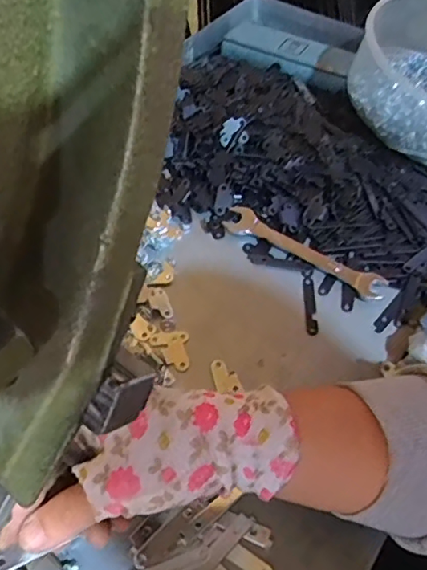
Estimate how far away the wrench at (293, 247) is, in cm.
45.4
